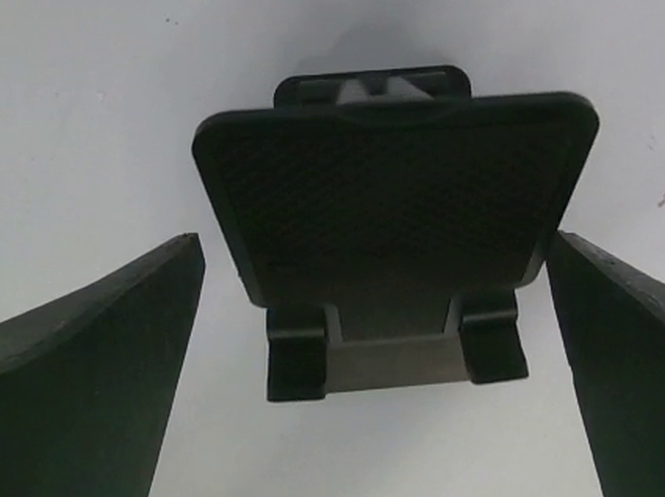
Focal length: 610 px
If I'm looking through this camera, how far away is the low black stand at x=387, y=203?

11.6 centimeters

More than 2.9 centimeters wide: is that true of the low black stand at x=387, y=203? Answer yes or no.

yes

